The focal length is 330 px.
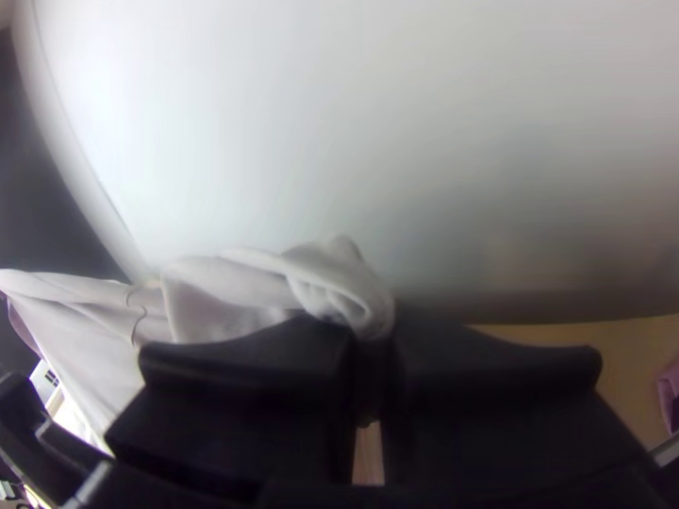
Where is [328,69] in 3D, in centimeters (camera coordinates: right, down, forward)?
(-1.7, -21.5, 33.5)

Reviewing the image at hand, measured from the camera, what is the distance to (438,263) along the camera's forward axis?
47.5 cm

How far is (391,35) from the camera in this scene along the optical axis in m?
0.281

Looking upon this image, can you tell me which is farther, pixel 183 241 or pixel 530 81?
pixel 183 241

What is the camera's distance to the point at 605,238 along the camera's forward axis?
33.5 cm

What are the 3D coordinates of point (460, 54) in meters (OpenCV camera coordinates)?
(0.121, -0.204, 0.268)

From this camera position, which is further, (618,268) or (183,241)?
(183,241)

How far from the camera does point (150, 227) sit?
0.791m

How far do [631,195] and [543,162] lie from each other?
0.141 m

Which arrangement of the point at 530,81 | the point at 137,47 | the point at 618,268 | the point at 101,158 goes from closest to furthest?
1. the point at 530,81
2. the point at 618,268
3. the point at 137,47
4. the point at 101,158

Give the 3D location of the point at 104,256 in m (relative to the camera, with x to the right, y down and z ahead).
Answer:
(-1.164, 0.051, 1.290)

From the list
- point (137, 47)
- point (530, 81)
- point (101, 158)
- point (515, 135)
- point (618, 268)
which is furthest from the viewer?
point (101, 158)

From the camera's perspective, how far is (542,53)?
0.230m

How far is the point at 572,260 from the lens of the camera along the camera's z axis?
1.244 feet

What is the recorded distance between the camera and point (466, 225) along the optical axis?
1.354 feet

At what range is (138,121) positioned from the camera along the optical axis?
1.758 feet

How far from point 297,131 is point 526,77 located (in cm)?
29.5

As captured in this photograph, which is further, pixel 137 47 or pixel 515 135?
pixel 137 47

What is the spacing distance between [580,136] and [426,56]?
19.7 centimetres

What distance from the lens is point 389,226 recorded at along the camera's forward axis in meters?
0.466

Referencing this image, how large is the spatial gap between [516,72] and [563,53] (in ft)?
0.192

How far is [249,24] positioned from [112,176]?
67.3cm

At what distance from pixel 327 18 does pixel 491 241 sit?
0.358m
